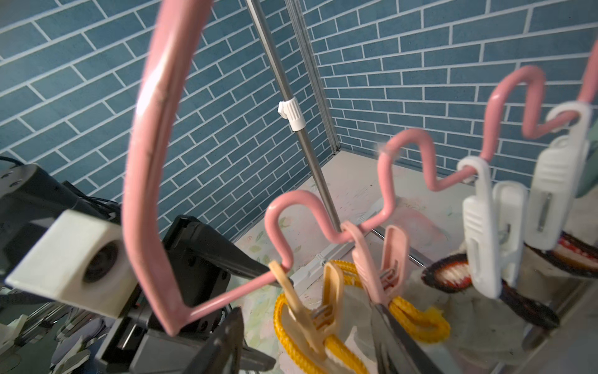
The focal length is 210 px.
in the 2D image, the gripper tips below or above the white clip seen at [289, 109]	below
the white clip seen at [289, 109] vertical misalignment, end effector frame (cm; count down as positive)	-4.5
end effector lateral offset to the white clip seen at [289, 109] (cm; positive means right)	-2.5
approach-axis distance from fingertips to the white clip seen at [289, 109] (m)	0.334
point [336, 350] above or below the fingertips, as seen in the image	below
